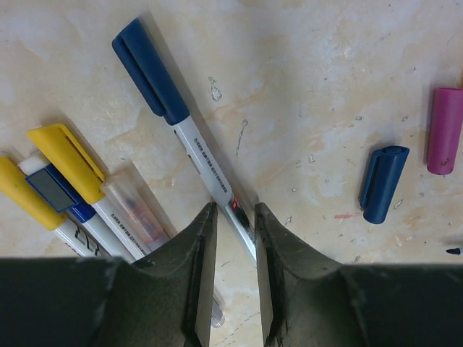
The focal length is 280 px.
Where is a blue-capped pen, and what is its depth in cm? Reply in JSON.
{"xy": [134, 48], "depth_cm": 10.7}
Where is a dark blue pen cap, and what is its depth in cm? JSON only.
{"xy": [388, 160], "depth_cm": 13.1}
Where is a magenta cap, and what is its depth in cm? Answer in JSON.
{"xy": [447, 108], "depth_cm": 12.1}
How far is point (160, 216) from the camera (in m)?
0.153
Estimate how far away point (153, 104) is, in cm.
11.8
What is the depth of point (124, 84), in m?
0.122
